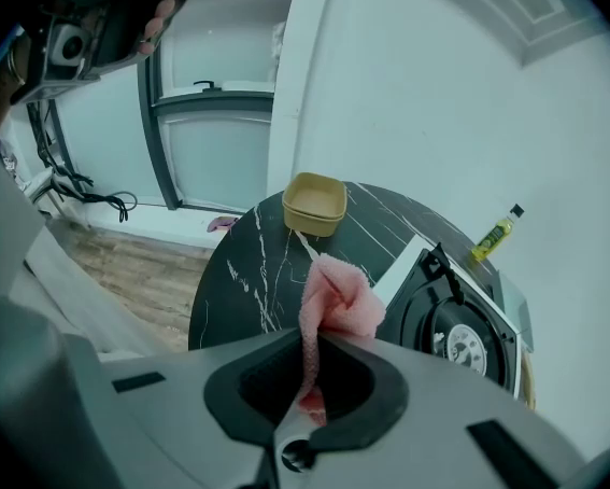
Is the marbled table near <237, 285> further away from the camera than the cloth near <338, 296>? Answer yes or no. yes
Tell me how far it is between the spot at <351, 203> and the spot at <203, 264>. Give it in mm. 1065mm
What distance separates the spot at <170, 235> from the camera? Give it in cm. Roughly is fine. 107cm
